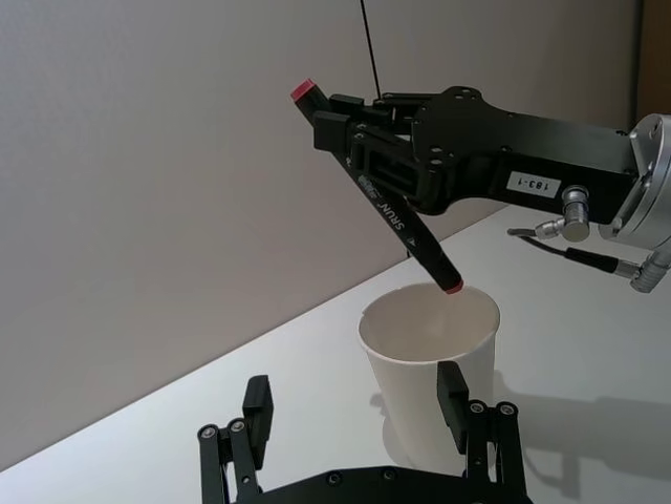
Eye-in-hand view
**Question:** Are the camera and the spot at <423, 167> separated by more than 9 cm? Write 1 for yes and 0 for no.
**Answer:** 1

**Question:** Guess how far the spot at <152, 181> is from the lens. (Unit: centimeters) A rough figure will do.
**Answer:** 39

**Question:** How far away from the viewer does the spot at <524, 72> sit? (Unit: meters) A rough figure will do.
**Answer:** 0.63

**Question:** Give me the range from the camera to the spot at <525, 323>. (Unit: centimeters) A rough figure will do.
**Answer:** 41

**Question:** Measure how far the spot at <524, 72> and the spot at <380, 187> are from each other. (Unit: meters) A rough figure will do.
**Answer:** 0.54

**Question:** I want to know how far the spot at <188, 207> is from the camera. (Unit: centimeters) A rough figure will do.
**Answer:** 41

